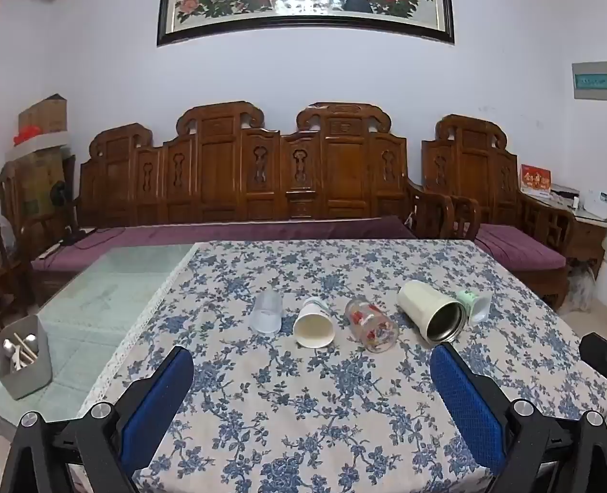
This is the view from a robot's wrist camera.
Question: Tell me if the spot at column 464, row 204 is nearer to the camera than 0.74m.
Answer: Nope.

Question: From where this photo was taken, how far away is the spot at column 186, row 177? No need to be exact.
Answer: 1.6m.

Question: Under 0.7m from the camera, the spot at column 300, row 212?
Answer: Nope.

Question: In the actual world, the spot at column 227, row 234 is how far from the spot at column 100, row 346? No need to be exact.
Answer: 1.0m.

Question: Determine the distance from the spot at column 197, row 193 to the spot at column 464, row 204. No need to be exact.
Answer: 1.4m.

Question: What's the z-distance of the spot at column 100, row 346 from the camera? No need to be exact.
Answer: 0.5m.

